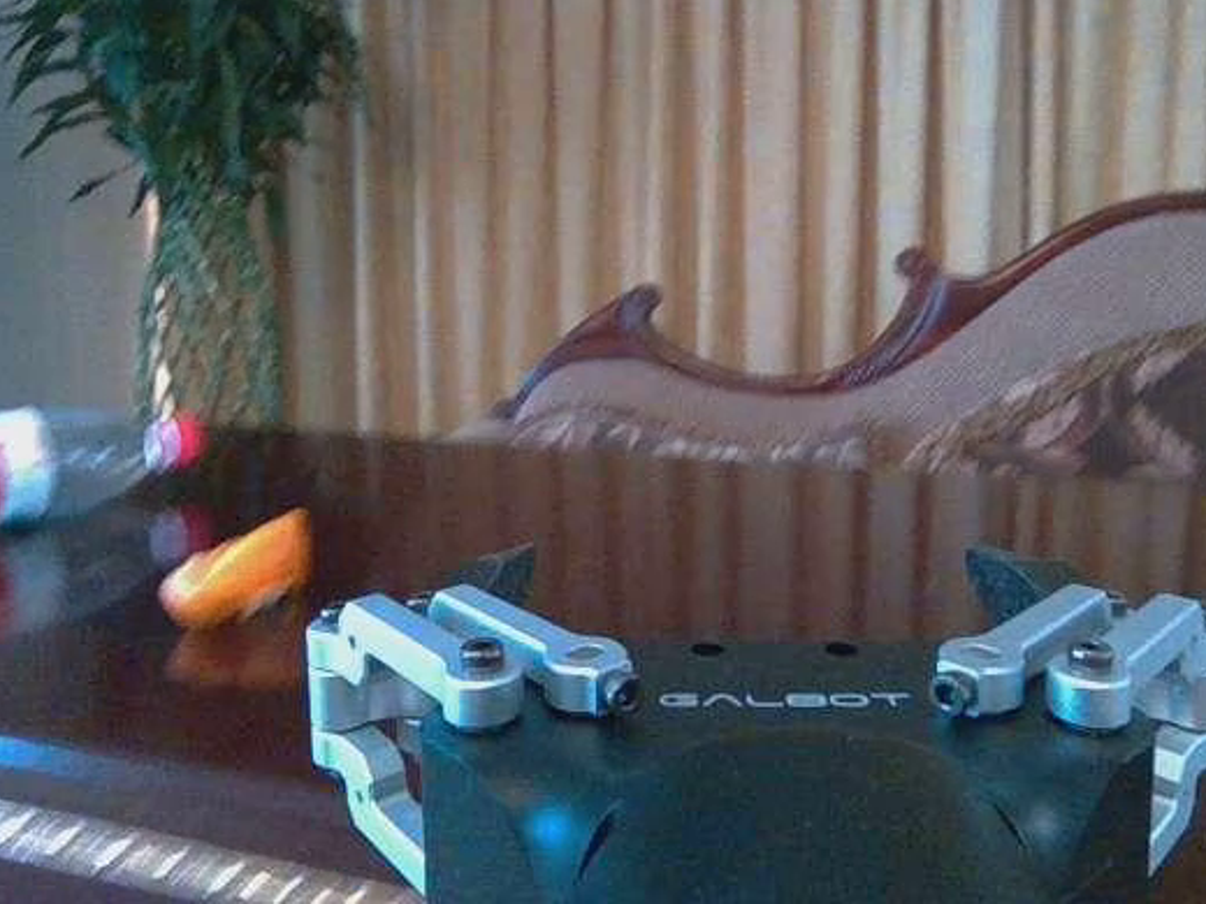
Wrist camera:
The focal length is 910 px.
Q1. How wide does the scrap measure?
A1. 3.3 cm

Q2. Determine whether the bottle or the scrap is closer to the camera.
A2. the scrap

